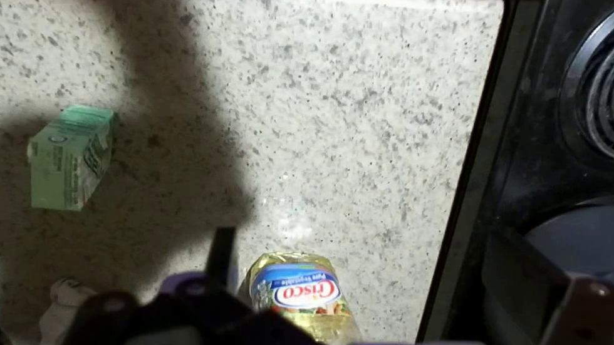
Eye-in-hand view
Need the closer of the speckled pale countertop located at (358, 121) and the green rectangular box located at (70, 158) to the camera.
the green rectangular box
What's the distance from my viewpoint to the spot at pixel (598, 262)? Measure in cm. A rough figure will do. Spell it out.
fifty-one centimetres
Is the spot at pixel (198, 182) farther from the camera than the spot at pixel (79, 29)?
yes
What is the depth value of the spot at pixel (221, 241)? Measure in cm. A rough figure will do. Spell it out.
fourteen centimetres
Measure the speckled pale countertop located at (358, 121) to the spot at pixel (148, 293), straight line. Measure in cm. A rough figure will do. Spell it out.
thirty-two centimetres
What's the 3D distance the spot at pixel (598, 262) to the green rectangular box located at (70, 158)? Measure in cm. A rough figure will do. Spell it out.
fifty-three centimetres
